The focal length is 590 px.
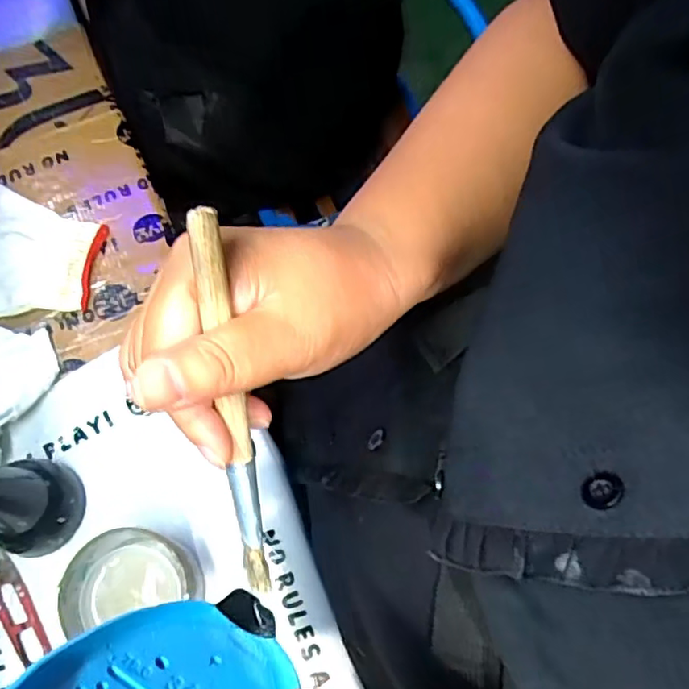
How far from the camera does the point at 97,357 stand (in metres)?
0.471

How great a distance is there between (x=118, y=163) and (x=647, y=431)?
1.689ft

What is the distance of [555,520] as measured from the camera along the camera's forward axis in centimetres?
18.7

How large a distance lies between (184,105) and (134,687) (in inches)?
23.99

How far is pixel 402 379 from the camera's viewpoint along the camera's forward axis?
297 mm

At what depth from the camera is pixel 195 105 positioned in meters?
0.659

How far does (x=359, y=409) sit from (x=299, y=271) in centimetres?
11.9

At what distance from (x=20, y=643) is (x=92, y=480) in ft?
0.394

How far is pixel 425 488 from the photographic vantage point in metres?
0.272

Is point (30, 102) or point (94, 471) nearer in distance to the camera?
point (94, 471)

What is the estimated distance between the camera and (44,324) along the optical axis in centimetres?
47.9

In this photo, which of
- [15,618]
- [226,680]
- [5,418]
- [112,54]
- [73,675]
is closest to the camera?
[73,675]

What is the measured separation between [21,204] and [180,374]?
17.09 inches

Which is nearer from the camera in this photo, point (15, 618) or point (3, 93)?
point (15, 618)

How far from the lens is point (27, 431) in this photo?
1.442ft

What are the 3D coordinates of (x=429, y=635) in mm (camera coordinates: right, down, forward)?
(40, 138, 276)

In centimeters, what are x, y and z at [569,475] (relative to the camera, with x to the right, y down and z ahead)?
(7.1, 4.2, 19.3)

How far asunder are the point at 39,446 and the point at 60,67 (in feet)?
1.306

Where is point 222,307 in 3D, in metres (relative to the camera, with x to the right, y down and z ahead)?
(-0.041, -0.012, 0.198)

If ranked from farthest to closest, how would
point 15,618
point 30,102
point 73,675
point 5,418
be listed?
point 30,102 > point 5,418 > point 15,618 > point 73,675

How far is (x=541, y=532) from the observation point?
7.36 inches

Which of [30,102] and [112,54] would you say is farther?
[112,54]

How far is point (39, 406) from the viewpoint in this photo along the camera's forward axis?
1.469 feet
